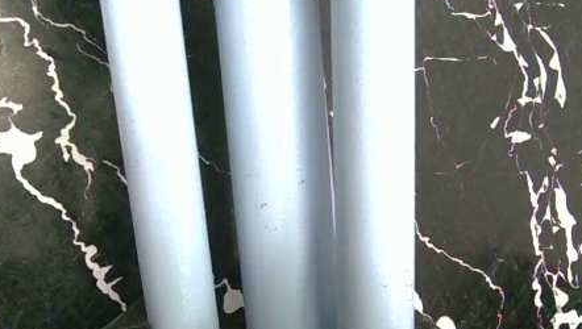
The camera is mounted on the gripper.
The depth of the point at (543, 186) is 23.8 cm.
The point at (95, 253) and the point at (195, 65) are 5.5 cm apart.
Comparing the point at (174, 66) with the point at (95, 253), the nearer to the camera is the point at (174, 66).
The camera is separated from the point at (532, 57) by 23.2 cm.
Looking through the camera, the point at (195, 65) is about 15.3 cm away.
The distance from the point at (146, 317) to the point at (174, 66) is 5.0 cm.
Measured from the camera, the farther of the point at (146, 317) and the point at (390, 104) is the point at (146, 317).
